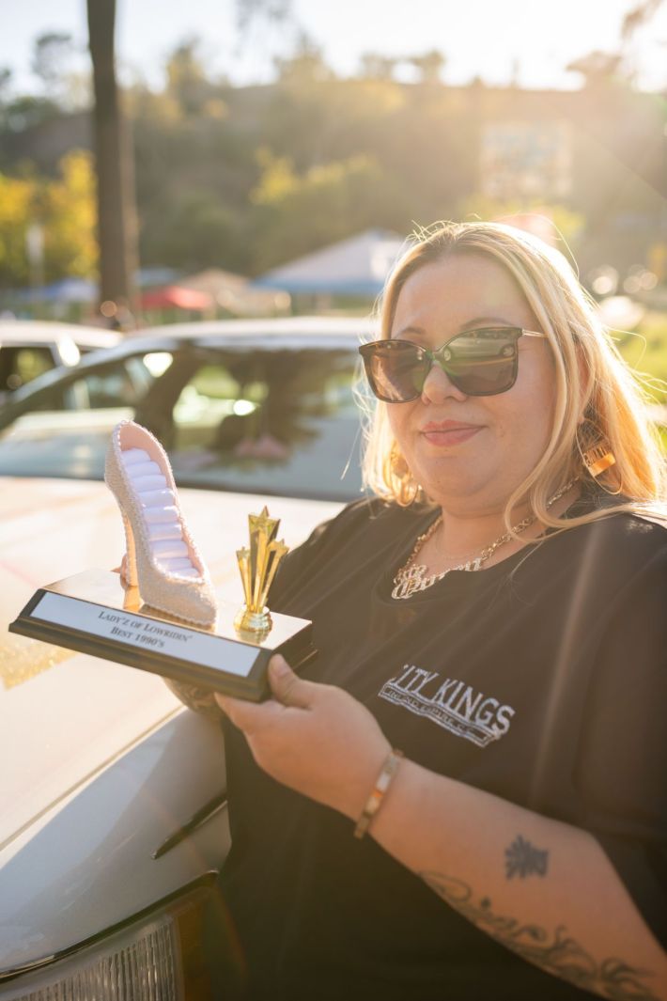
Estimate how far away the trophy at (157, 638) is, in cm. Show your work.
Opposite edges: (32, 595), (306, 661)
True size ≈ 36.7 cm
Size in pixels = √((306 - 32)² + (661 - 595)²) = 282 px
Focal length ≈ 930 px
Distance = focal length · true size / size in pixels = 930 · 36.7 / 282 = 121.0 cm
